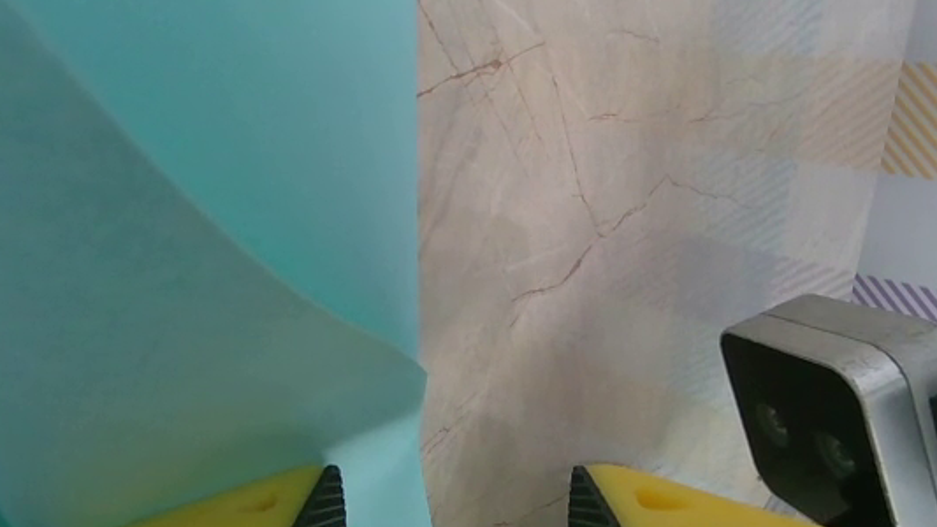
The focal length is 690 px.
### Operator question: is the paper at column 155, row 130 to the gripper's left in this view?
yes

